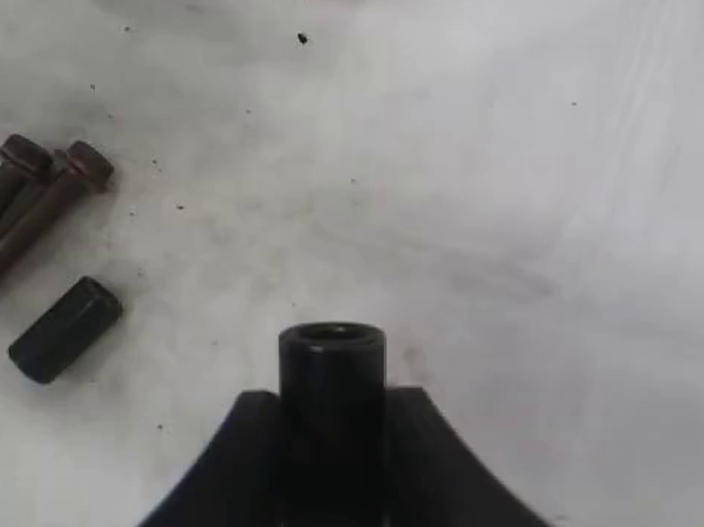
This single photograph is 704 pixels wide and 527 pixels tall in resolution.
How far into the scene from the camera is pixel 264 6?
253 mm

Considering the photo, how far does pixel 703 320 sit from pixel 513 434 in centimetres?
7.8

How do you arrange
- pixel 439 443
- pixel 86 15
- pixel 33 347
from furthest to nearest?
pixel 86 15 > pixel 33 347 > pixel 439 443

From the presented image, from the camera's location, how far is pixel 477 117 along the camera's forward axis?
10.14 inches

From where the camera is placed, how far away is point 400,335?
252mm

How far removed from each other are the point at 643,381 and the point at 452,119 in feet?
0.370

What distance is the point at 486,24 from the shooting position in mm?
259

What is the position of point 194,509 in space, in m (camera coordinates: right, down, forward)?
(-0.017, 0.027, 0.081)

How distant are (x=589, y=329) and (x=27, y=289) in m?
0.193

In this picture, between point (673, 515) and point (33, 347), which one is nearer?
point (33, 347)

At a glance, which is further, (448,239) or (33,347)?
(448,239)

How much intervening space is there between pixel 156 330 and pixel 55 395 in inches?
1.54

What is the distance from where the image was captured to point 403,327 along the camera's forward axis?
25.2 centimetres

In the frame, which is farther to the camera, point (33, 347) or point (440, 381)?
point (440, 381)

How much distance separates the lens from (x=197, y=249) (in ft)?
0.813

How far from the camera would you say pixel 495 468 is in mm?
253

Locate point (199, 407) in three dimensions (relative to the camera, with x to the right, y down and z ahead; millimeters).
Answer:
(-52, 49, 246)

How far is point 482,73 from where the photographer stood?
0.258m

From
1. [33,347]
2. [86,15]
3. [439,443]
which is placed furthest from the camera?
[86,15]

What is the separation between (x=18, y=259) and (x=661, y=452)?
0.750ft

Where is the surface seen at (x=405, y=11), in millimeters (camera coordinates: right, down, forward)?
(19, -90, 257)

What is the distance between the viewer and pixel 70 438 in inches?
9.54
